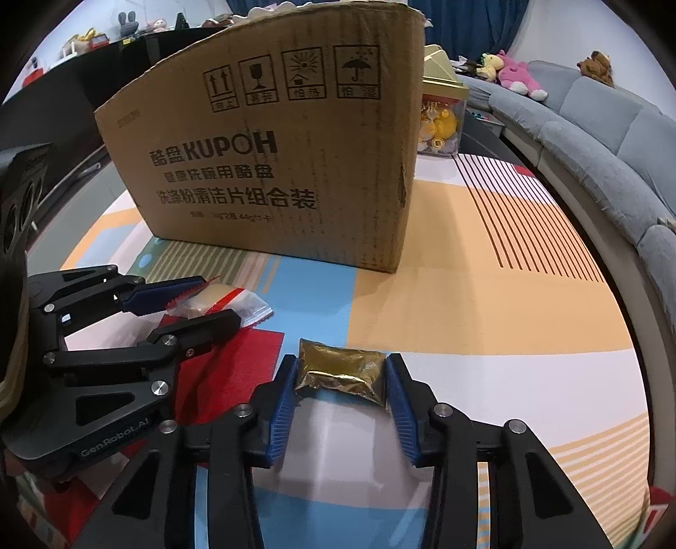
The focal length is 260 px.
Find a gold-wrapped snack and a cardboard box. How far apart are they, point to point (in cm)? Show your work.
Gold-wrapped snack: pixel (346, 370), depth ~ 11.2 cm
Cardboard box: pixel (273, 136), depth ~ 10.4 cm
Offset in the image plane ~ 11.3 cm
Depth offset = 11.2 - 10.4 = 0.8 cm
Total distance = sqrt(offset in the image plane**2 + depth offset**2) = sqrt(11.3**2 + 0.8**2) = 11.3 cm
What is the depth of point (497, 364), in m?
0.123
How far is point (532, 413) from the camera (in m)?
0.102
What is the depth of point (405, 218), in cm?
13.5
